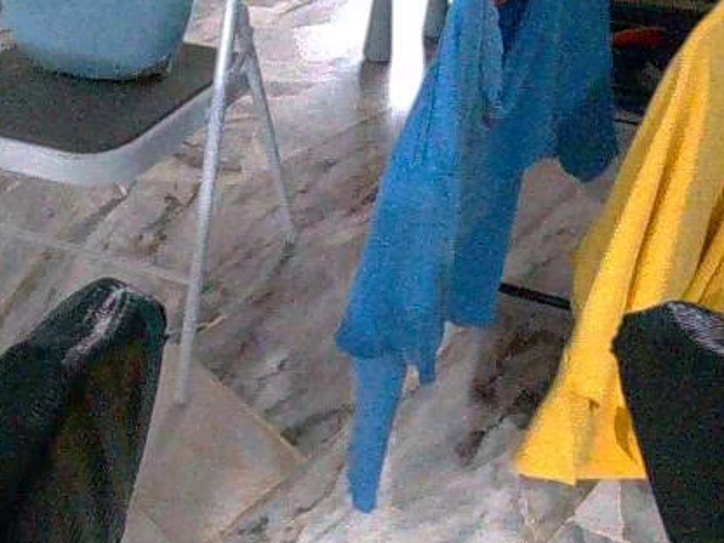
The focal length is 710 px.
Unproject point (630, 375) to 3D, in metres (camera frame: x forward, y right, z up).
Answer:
(0.100, 0.038, -0.015)

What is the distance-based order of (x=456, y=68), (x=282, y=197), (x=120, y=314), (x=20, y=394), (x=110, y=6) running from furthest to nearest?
(x=282, y=197) → (x=110, y=6) → (x=456, y=68) → (x=120, y=314) → (x=20, y=394)

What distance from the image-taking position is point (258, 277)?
4.123 feet

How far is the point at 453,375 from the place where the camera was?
1075 millimetres

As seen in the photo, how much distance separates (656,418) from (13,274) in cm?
133.4

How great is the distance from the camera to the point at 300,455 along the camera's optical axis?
3.196ft

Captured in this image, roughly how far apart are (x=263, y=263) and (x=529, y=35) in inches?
32.07

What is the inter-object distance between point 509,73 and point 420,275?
196mm

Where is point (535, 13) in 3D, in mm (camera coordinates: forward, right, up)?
(538, 128, 192)

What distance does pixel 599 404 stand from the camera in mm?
570

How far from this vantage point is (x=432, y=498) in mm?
928

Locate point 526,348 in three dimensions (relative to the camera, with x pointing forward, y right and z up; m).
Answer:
(1.117, 0.257, -0.122)

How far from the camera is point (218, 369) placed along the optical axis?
1.089m

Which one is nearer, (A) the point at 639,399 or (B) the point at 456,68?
(A) the point at 639,399

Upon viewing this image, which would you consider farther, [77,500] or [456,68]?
[456,68]

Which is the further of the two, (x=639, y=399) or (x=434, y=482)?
(x=434, y=482)

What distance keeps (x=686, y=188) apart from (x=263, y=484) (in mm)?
674

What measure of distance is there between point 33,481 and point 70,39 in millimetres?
1024

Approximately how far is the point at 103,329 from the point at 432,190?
1.193 feet

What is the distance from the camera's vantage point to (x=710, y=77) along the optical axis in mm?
445

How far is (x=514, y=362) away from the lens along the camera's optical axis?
109.7 cm

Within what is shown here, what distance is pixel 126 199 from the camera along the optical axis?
1.430 m

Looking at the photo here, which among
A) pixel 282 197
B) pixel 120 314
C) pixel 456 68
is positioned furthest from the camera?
pixel 282 197
